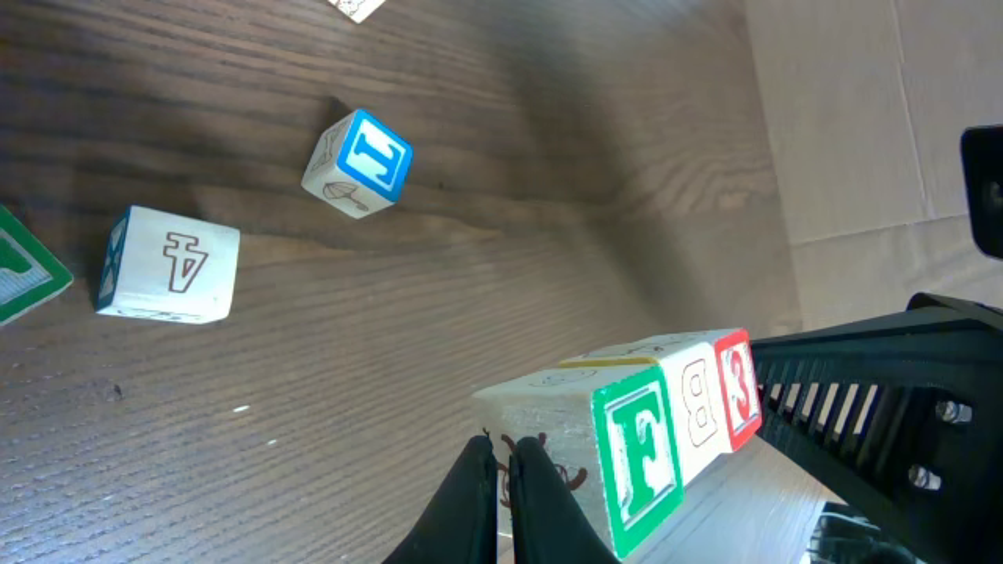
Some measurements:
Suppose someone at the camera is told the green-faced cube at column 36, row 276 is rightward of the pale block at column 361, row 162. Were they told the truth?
no
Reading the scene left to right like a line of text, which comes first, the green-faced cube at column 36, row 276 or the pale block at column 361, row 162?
the green-faced cube
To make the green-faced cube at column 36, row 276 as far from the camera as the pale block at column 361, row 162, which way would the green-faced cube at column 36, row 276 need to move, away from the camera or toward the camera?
away from the camera
